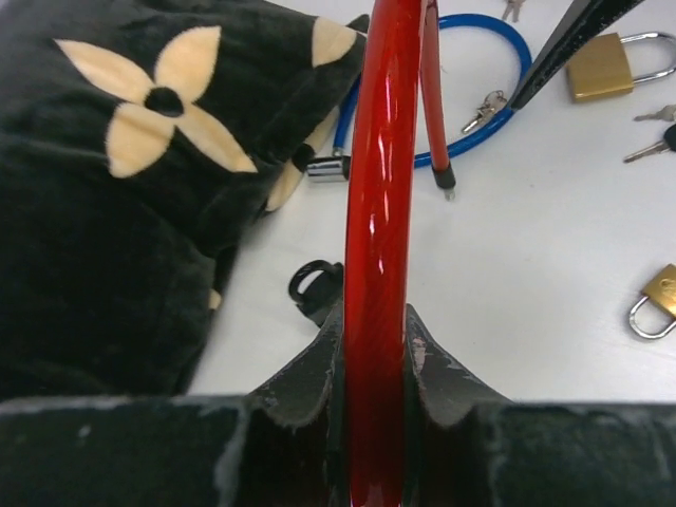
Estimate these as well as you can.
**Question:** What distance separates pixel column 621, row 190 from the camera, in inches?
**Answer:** about 14.2in

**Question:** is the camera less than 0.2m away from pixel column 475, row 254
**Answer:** no

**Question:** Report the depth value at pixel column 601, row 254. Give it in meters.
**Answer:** about 0.348m

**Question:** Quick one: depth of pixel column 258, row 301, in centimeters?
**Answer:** about 45.8cm

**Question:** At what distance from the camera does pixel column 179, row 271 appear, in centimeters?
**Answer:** about 41.2cm

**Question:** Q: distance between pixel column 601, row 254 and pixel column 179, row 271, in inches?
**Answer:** about 14.0in

